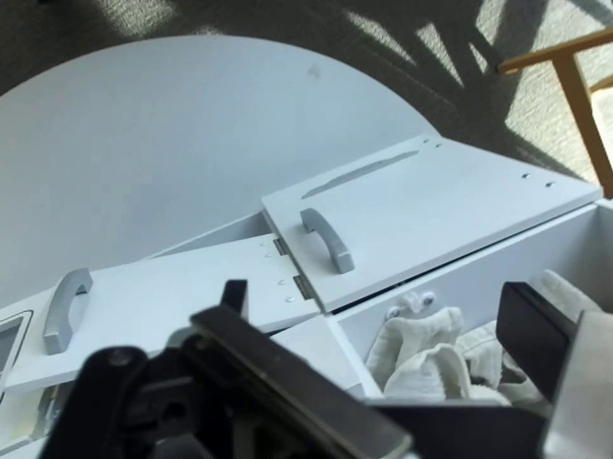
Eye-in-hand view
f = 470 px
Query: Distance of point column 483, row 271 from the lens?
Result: approx. 404 millimetres
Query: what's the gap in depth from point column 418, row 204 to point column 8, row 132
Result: approx. 81 millimetres
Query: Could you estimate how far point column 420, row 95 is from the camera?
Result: approx. 1480 millimetres
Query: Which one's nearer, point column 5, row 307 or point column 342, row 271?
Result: point column 342, row 271
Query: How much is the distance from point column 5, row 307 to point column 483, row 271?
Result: approx. 580 millimetres
